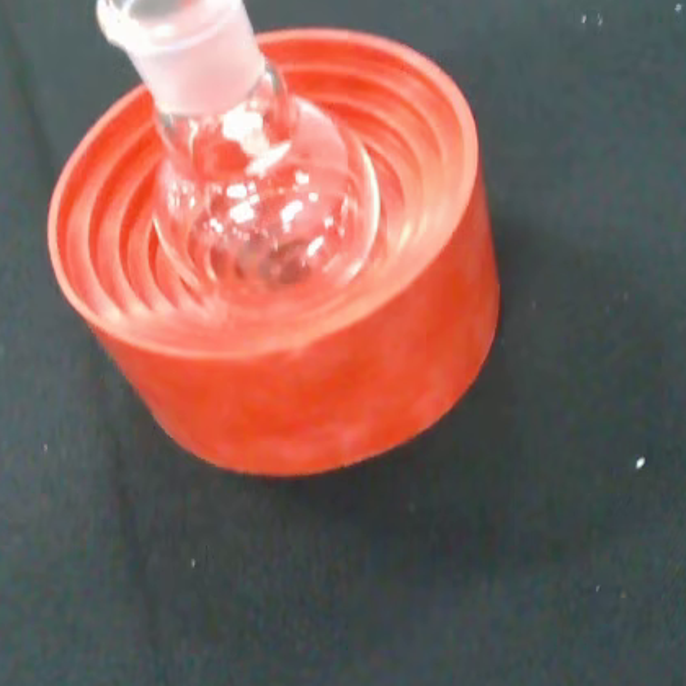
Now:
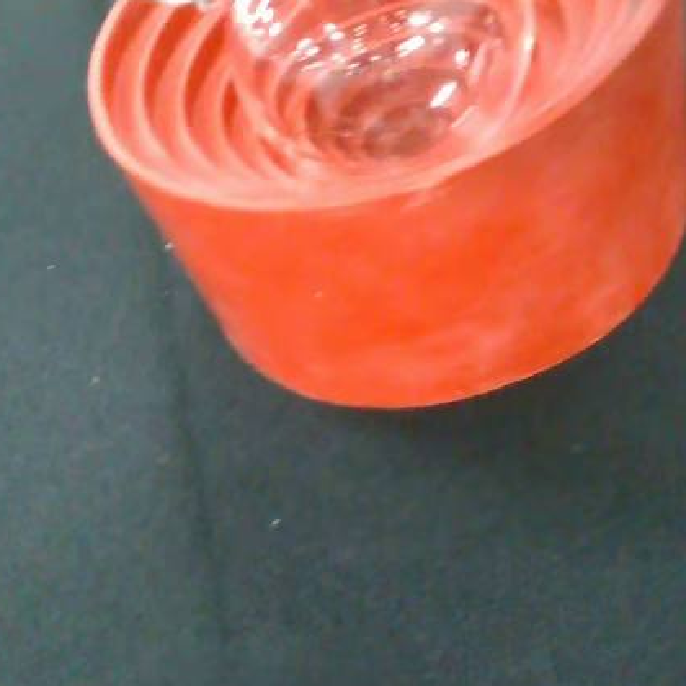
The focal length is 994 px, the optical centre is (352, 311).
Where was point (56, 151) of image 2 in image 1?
out of view
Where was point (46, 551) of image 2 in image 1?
[15, 587]
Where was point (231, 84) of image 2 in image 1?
[155, 230]
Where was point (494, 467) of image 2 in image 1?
[352, 521]
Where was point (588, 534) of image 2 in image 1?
[416, 571]
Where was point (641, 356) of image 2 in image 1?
[458, 437]
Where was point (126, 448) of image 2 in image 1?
[74, 504]
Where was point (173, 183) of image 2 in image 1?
[120, 330]
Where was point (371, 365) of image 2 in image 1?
[264, 448]
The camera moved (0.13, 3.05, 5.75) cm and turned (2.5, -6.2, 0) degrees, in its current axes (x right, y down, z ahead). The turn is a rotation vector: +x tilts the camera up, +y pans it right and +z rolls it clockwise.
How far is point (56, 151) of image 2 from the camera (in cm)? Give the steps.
Match in image 1: out of view, so can't triangulate
Estimated depth ≈ 24.1 cm
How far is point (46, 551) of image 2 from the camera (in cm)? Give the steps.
Match in image 1: (15, 587)
Lens distortion: small
With the camera's turn undone = (15, 587) rotated by (-2.5, 6.2, 0) degrees = (128, 625)
Shift in x = 128 − 46 = 82 px
Pixels from centre = 128 − 352 = -224 px
Depth = (focal length × move right − pixels from centre × move ahead) / shift = (994 × 0.13 − (-224) × 5.75) / 82 = (129.22 − (-1288)) / 82 = 1417.22 / 82 = 17.3 cm
